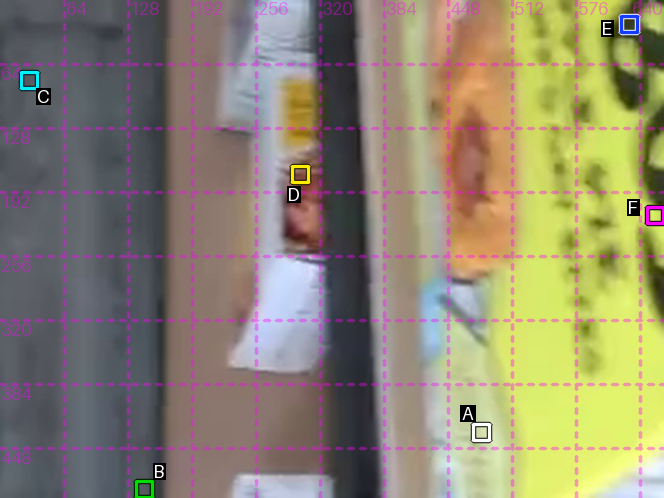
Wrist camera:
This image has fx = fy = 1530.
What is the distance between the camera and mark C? Approximately 118.4 cm.
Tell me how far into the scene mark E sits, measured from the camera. I'd say 24.8 cm.
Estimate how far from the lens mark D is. Mark D sits about 86.7 cm away.
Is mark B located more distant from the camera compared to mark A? Yes
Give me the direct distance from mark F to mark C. 99.6 cm
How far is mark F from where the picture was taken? That's 23.6 cm.
